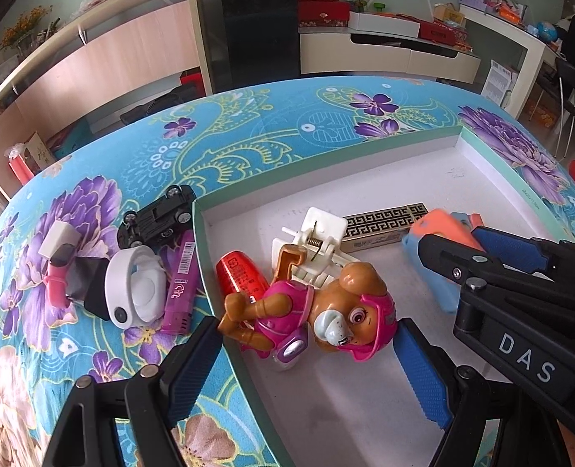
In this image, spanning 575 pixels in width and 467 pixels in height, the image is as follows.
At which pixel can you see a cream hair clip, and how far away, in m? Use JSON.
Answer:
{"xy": [313, 243], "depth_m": 0.129}

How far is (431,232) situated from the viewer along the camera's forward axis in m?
0.131

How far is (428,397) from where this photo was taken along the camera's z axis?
0.063 m

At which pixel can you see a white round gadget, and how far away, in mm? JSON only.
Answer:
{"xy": [135, 285], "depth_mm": 160}

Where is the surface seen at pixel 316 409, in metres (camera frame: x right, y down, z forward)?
(0.014, 0.098, 0.116)

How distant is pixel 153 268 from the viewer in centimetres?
16.9

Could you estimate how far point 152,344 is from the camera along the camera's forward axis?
0.144 metres

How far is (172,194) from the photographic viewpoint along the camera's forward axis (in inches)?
7.54

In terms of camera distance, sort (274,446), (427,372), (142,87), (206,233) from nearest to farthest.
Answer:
(427,372) < (274,446) < (206,233) < (142,87)

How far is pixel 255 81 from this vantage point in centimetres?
107.3

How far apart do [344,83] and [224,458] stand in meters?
0.432

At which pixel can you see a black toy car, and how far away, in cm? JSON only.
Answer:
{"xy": [156, 218], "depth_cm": 17.6}

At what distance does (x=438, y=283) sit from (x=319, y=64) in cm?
130.6

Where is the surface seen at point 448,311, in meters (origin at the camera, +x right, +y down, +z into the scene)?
(0.093, 0.044, 0.122)

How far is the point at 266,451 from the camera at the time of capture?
0.103 m

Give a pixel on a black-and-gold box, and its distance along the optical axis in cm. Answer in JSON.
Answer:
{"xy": [384, 225], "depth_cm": 16.5}

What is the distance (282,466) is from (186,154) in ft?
0.895

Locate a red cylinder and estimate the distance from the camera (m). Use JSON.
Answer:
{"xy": [239, 277], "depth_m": 0.146}

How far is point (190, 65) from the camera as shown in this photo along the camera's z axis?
104.7 cm

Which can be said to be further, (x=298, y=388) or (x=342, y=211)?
(x=342, y=211)

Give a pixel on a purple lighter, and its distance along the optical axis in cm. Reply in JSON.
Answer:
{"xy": [181, 285], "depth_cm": 15.9}

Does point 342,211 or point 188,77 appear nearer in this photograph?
point 342,211

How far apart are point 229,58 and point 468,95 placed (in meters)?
1.033
